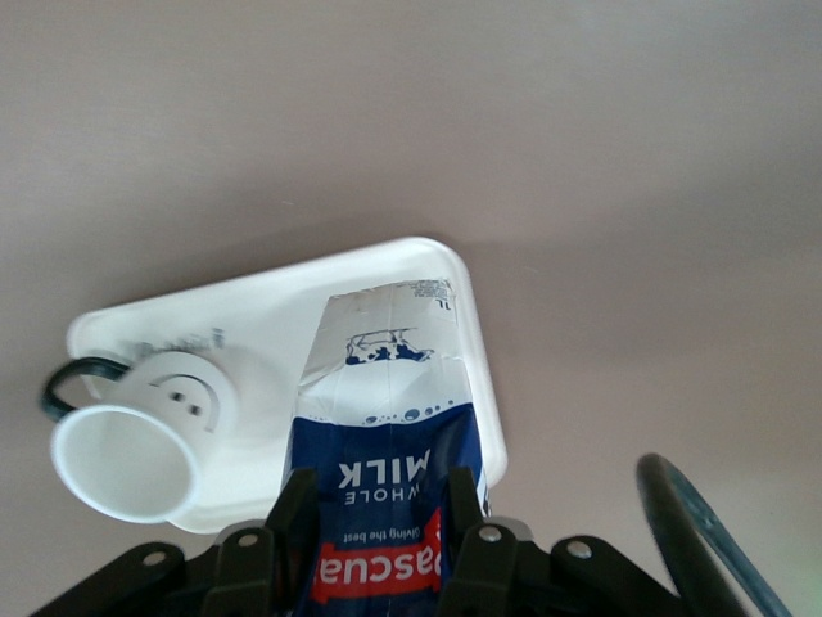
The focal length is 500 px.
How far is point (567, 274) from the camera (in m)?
0.350
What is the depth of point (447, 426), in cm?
17.3
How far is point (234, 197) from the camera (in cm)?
33.9
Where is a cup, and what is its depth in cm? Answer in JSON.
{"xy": [132, 453], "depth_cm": 34.3}
